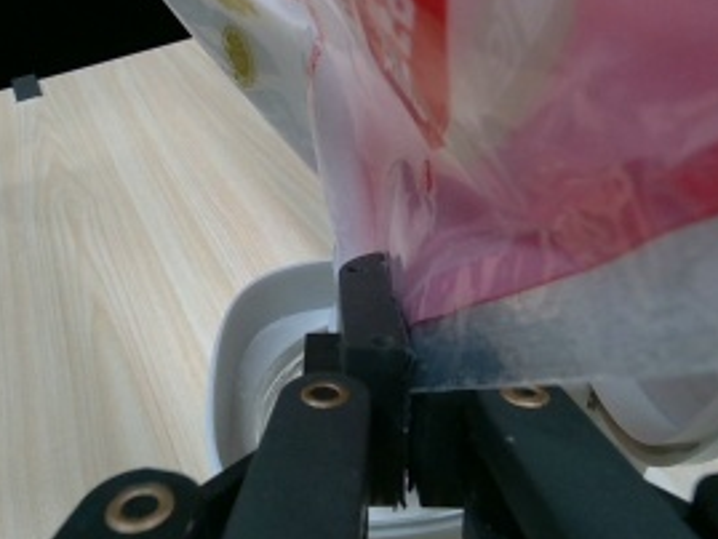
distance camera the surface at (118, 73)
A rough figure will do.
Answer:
Looks like 50 centimeters.
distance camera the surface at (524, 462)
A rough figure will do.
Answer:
Looks like 6 centimeters.
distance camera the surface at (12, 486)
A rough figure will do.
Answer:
Looks like 22 centimeters.
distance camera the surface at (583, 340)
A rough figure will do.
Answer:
Looks like 6 centimeters.
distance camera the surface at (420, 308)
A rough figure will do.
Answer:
Looks like 9 centimeters.
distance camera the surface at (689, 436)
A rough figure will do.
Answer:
Looks like 9 centimeters.
